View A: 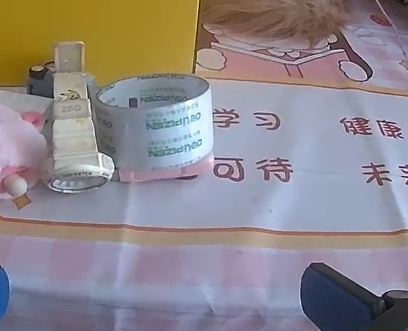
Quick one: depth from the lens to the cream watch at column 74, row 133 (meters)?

0.261 m.

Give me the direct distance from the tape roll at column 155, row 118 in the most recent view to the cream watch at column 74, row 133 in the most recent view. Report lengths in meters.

About 0.051 m, straight-line.

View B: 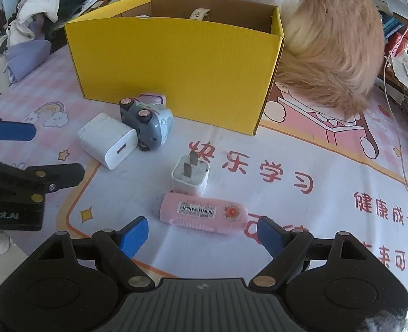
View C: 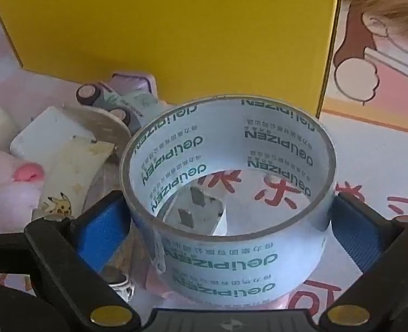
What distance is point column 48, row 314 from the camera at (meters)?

Its depth is about 0.060 m.

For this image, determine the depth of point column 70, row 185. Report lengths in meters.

It's 0.156 m away.

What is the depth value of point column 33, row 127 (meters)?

The camera is 0.232 m from point column 33, row 127.

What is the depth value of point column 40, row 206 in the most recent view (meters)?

That's 0.154 m.

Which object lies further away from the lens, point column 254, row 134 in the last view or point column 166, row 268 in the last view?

I think point column 254, row 134 in the last view.

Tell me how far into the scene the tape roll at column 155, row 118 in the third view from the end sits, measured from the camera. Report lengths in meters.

I'd say 0.277 m.

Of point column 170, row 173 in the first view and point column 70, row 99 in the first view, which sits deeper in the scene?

The more distant is point column 170, row 173 in the first view.

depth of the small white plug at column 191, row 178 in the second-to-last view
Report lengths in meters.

0.161 m, roughly.

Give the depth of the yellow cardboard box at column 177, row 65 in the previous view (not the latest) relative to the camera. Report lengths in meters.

Estimated at 0.184 m.

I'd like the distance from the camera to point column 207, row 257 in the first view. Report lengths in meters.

Approximately 0.272 m.

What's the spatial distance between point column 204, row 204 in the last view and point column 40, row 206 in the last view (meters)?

I get 0.071 m.

